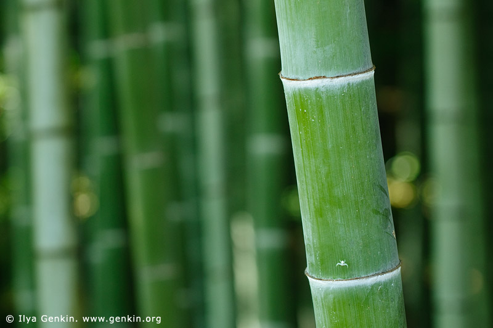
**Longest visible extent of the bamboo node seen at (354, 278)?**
0.109 meters.

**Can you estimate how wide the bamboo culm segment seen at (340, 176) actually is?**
0.099 meters.

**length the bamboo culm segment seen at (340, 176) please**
0.232 meters.

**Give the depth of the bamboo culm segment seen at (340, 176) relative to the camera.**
0.907 meters.

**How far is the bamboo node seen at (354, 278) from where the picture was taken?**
0.925 meters.

